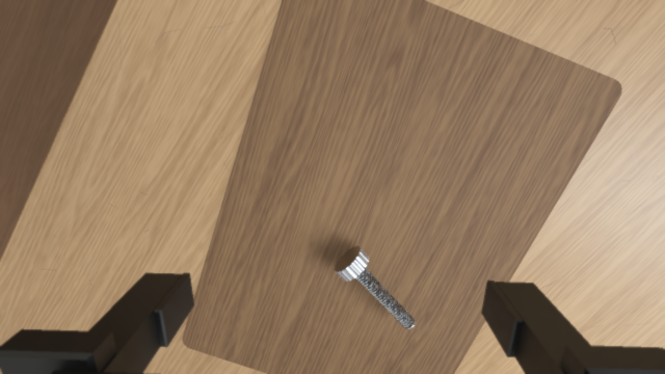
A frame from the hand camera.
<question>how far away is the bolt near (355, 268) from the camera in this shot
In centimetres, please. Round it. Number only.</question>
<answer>22</answer>
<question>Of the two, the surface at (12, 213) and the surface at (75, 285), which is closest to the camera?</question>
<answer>surface at (75, 285)</answer>
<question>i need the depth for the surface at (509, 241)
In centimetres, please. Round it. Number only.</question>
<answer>24</answer>
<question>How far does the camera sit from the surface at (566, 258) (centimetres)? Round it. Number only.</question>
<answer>24</answer>
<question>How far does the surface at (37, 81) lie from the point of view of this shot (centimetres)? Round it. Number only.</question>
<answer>99</answer>
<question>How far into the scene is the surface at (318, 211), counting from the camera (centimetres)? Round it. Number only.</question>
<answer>24</answer>
